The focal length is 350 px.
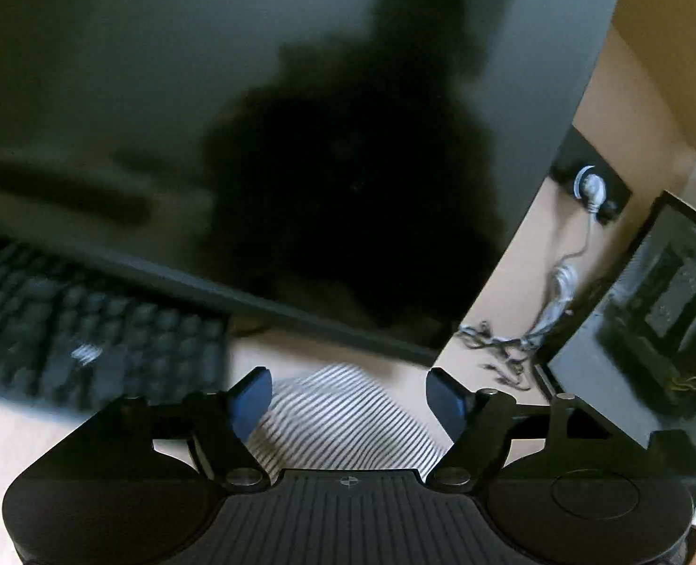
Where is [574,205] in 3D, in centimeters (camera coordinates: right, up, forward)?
(35.8, 12.4, 46.7)

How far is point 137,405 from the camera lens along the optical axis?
0.082 meters

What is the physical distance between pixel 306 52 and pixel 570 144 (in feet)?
1.303

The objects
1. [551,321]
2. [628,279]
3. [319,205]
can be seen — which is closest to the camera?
[319,205]

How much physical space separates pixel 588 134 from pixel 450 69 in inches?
14.07

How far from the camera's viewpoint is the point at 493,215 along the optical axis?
0.235 m

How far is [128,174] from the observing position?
0.183 meters

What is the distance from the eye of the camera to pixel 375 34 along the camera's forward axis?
166 mm

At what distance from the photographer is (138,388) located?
215 mm

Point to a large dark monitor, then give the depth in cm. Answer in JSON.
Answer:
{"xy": [252, 143], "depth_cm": 19.0}

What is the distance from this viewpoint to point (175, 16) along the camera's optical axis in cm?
14.0

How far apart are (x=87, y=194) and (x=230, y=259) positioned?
4.45 inches

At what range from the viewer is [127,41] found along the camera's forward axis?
5.51 inches

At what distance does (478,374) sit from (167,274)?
0.437 metres

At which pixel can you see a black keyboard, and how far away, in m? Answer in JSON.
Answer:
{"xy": [97, 341], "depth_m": 0.215}

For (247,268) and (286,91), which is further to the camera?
(247,268)

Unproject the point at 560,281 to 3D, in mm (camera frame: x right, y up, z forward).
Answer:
(359, 4, 519)

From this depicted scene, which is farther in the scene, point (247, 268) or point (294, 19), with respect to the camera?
point (247, 268)

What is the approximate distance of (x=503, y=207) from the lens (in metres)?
0.233
